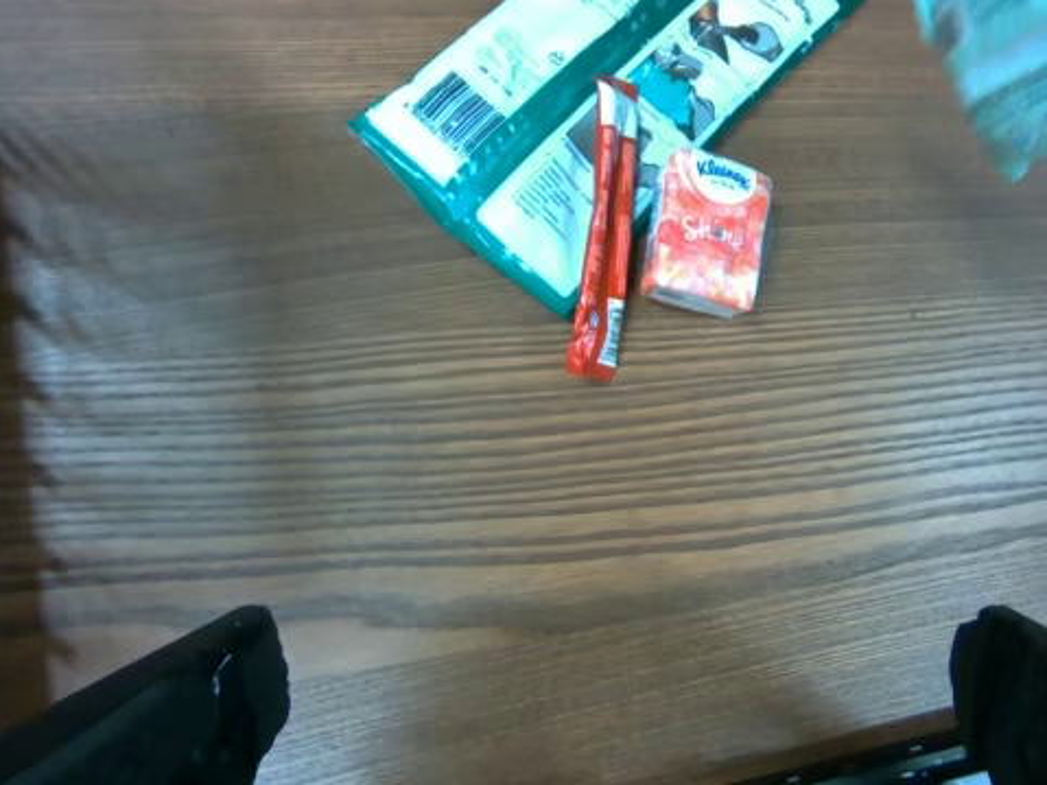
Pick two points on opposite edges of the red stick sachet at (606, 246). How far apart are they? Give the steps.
Real span ≈ 14.9 cm
Edge pixels: (591, 377), (625, 84)
Apparent span = √((625 − 591)² + (377 − 84)²) = 295 px
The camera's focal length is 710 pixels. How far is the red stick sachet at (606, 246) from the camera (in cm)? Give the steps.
Distance from the camera = focal length × real span / apparent span = 710 × 14.9 / 295 = 35.9 cm
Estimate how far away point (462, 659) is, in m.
0.32
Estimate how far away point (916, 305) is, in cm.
39.3
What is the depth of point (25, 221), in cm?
31.8
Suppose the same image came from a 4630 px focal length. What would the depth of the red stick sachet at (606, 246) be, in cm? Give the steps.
Distance from the camera = focal length × real span / apparent span = 4630 × 14.9 / 295 = 233.9 cm
